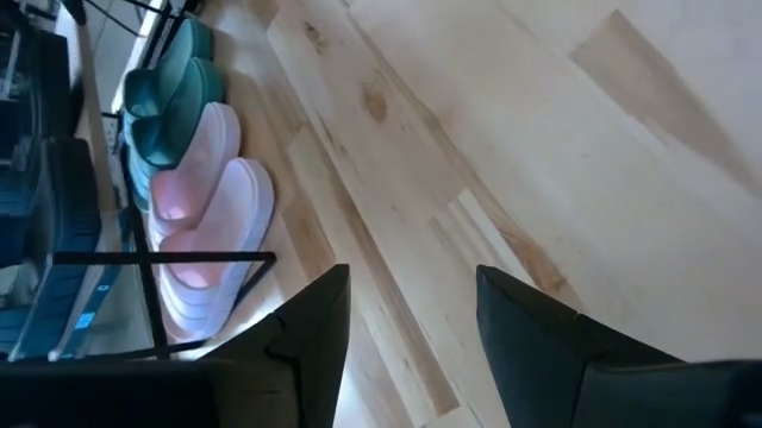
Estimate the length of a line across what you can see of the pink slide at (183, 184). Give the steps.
Physical size ≈ 19.3 cm
Endpoints: (151, 243), (228, 106)
Size in the image = √((228 − 151)² + (243 − 106)²) = 157 px
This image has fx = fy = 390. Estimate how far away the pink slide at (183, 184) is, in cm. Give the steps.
Distance = focal length × physical size ÷ size in the image = 390 × 19.3 ÷ 157 = 47.9 cm
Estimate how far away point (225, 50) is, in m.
0.503
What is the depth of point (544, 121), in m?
0.227
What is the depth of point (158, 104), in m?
0.579
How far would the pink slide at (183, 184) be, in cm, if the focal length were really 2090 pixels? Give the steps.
Distance = focal length × physical size ÷ size in the image = 2090 × 19.3 ÷ 157 = 256.9 cm
